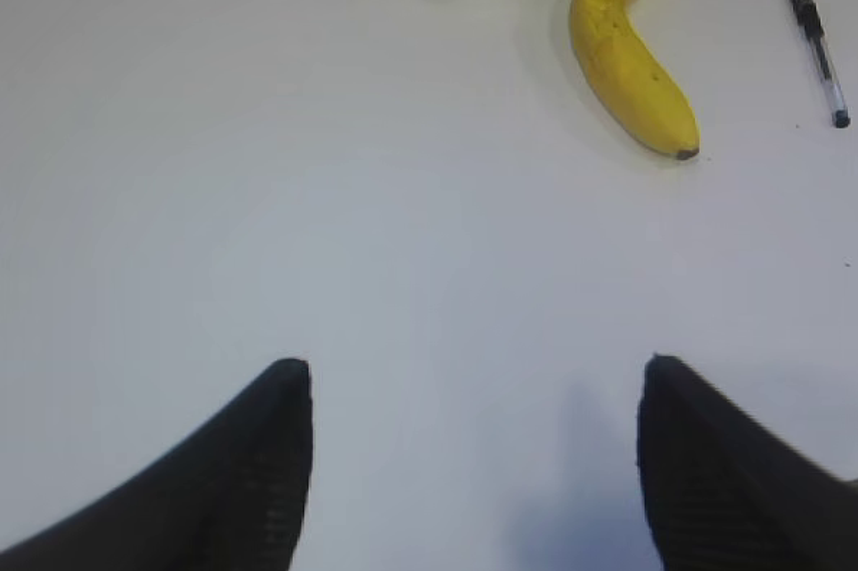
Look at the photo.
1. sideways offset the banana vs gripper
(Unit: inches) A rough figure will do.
4 to the right
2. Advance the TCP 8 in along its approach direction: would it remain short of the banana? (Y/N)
Y
